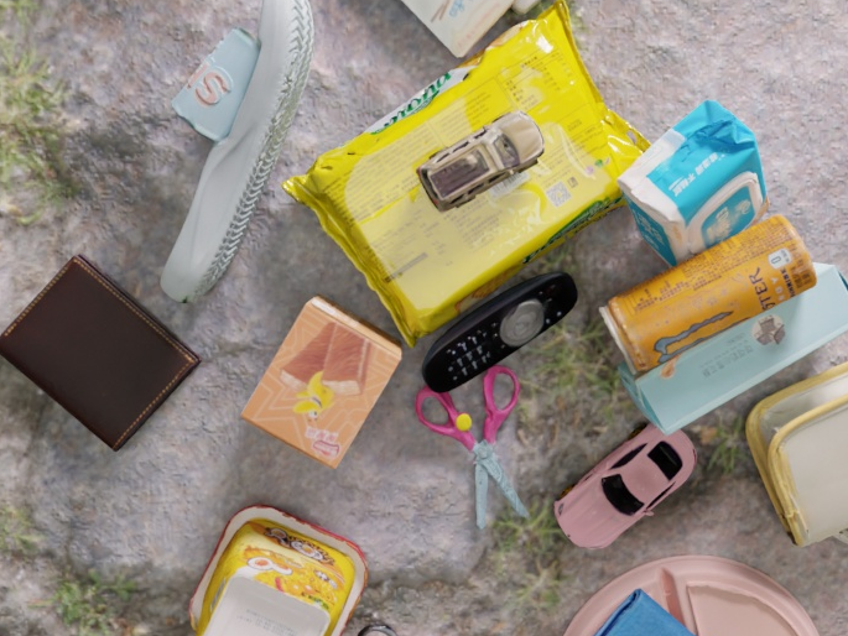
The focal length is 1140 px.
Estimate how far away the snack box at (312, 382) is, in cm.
82.6
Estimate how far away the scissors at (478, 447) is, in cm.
88.1
